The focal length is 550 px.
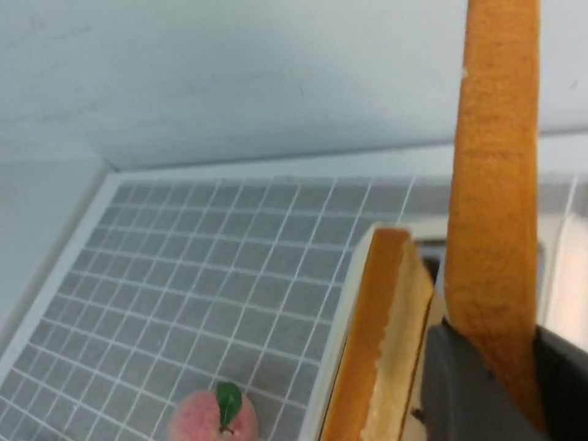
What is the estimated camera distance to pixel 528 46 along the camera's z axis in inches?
4.54

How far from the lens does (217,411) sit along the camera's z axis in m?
0.46

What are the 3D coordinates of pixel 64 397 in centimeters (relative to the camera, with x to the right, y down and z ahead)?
(-28.9, 22.4, 68.7)

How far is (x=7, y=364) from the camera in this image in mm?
809

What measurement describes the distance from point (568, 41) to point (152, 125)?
0.53 meters

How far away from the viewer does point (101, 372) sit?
67.3cm

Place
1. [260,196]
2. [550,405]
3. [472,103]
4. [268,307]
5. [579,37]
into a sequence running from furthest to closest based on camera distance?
[260,196], [268,307], [579,37], [472,103], [550,405]

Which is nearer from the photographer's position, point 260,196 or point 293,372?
point 293,372

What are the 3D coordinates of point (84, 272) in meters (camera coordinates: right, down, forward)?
(-0.317, 0.079, 0.829)

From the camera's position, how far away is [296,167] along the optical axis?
2.220 feet

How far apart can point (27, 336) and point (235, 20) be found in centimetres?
57.5

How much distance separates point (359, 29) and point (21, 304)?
67.3 cm

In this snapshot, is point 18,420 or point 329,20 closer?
point 329,20

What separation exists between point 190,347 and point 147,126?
34.2 centimetres

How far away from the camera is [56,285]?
85.4 cm

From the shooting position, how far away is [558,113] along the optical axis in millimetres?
502

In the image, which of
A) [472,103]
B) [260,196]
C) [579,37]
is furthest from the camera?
[260,196]

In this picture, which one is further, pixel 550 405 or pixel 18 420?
pixel 18 420

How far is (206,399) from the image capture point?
0.46m

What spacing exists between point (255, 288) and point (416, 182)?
0.20m

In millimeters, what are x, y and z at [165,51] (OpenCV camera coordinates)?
(-145, -192, 628)

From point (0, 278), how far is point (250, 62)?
628mm

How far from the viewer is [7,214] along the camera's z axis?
1066mm
